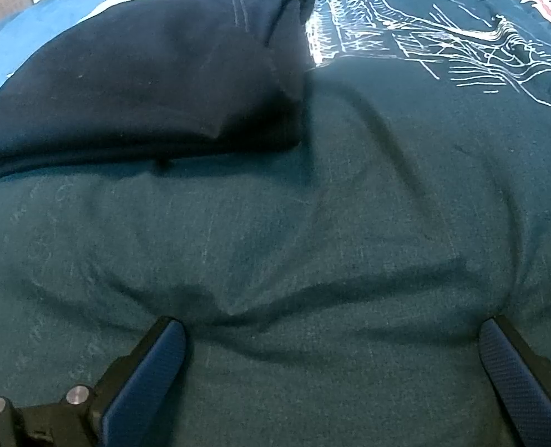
Prompt: Is point (165, 270) less than 52 mm from the camera? (yes/no)
Response: no

Prompt: Find the distance between point (131, 156) and the camera. A rough figure will do. Answer in a sentence.
Response: The z-distance from the camera to point (131, 156) is 155 mm.

Prompt: For this image, determine the depth of point (331, 8). A rough figure will do. Answer in a sentence.
Response: Point (331, 8) appears at a camera distance of 259 mm.

Prompt: How far is point (291, 95) to point (158, 377)? A rough figure will do. Answer in a sentence.
Response: The real-world distance between point (291, 95) and point (158, 377) is approximately 124 mm.

